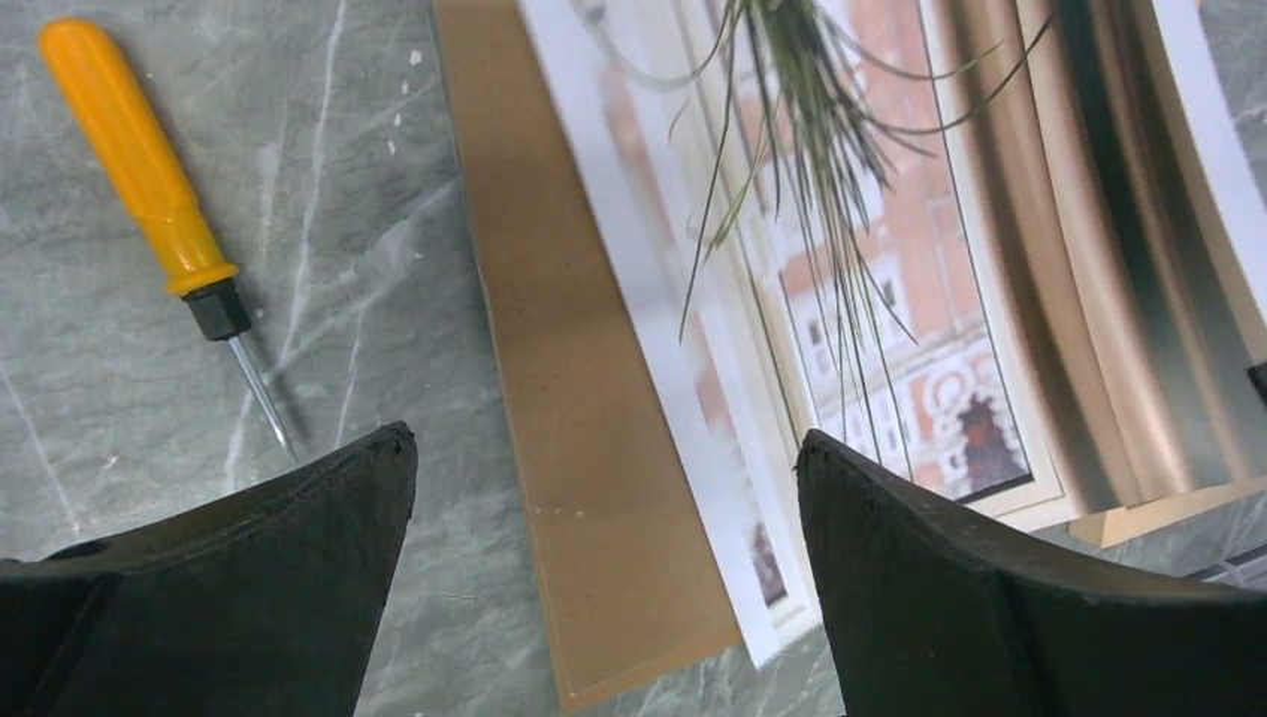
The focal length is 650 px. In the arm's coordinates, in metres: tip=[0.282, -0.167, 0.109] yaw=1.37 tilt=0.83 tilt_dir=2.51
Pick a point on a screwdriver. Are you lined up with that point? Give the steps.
Screwdriver: pixel (81, 53)
Spot straight below the gripper: (508, 372)
Offset right in the image ≈ -0.112 m
Offset up in the image ≈ 0.093 m
Image right, in the arm's axes = (cos(yaw), sin(yaw)) = (cos(1.37), sin(1.37)) = (0.199, 0.980)
Image up, in the arm's axes = (-sin(yaw), cos(yaw)) = (-0.980, 0.199)
Move = offset right × image right + offset up × image up = -0.112 × (0.199, 0.980) + 0.093 × (-0.980, 0.199) = (-0.113, -0.091) m
Goal = tip + move = (0.282, -0.167) + (-0.113, -0.091) = (0.169, -0.258) m
Distance to move = √((-0.113)² + (-0.091)²) = 0.145 m
Lined up (within 0.02 m)? 0.145 ≥ 0.02, so no
